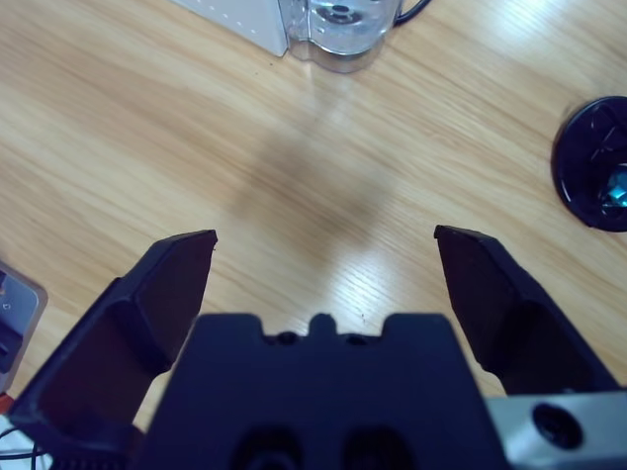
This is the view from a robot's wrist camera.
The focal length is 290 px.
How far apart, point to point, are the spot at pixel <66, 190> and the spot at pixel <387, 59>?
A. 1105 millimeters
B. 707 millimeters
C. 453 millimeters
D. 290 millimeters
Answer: D.
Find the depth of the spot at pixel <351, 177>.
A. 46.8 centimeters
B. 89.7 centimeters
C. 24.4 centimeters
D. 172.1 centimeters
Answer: C.
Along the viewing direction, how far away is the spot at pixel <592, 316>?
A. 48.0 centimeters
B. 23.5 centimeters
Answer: B.
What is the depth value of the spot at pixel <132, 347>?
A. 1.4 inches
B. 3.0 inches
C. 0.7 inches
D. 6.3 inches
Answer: B.
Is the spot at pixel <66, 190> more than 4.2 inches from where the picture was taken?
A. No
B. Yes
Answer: B.
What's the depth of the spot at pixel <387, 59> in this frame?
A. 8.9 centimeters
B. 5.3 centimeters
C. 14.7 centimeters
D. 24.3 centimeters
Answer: D.
